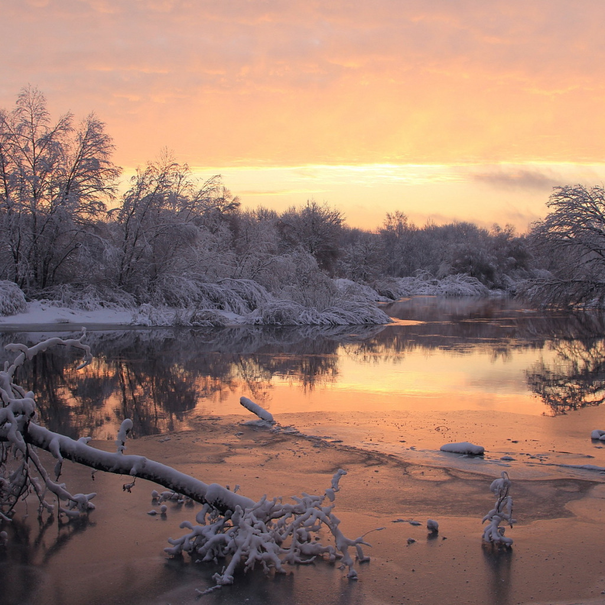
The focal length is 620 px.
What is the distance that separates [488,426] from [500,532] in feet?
13.0

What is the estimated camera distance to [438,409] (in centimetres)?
965

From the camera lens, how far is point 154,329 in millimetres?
22906

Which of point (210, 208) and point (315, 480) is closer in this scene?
point (315, 480)

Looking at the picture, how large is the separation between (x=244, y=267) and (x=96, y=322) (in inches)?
352

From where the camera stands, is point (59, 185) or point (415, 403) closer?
point (415, 403)

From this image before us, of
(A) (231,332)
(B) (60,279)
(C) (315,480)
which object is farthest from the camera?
(B) (60,279)

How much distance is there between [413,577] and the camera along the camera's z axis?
416 cm

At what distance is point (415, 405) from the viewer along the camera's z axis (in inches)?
391

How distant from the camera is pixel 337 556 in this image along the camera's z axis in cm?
447

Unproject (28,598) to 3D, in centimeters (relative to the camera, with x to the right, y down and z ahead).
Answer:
(-172, 186, 388)

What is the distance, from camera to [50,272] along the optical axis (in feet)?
87.4

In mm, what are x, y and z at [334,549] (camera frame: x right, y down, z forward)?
(233, 1789, 4480)

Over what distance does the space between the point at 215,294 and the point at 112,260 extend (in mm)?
4609

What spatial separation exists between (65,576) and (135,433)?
12.2 feet

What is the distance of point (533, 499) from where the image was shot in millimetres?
5645

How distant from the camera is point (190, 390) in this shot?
35.6 feet

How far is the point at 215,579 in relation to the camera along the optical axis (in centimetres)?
409

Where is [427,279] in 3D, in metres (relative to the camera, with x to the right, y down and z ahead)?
(16.04, -3.00, 79.31)

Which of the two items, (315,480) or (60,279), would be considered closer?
(315,480)

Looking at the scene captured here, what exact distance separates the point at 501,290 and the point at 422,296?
1550 cm

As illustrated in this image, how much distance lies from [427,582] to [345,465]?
2.52 meters

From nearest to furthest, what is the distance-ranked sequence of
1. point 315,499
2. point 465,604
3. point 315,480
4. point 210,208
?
point 465,604, point 315,499, point 315,480, point 210,208
